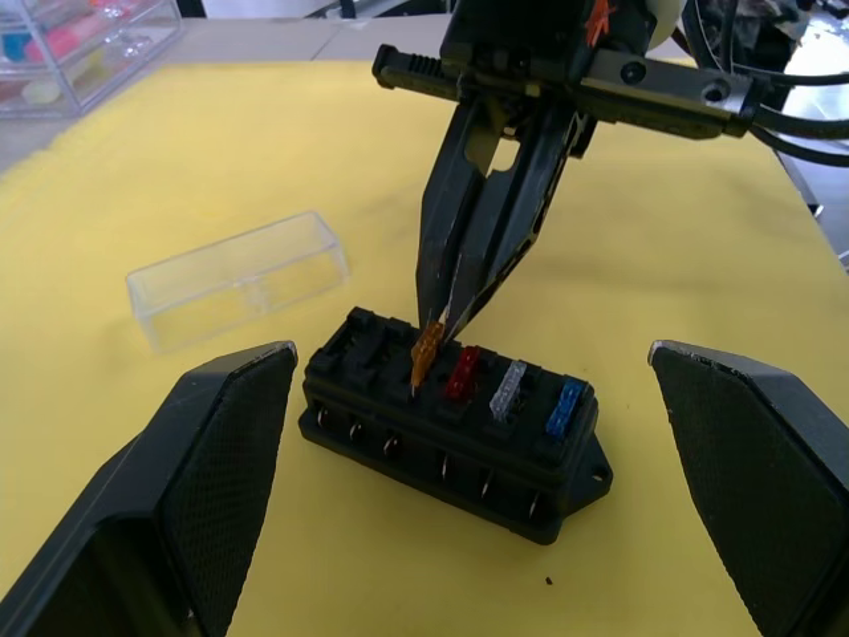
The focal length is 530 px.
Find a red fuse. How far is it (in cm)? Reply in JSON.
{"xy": [460, 384], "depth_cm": 15.1}
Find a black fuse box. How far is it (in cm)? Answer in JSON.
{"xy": [520, 477], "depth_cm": 14.0}
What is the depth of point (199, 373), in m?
0.076
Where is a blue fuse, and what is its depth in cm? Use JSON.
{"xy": [559, 421], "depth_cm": 14.0}
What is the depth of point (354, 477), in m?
0.167
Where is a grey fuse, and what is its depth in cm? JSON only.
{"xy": [506, 394], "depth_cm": 14.9}
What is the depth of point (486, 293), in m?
0.153
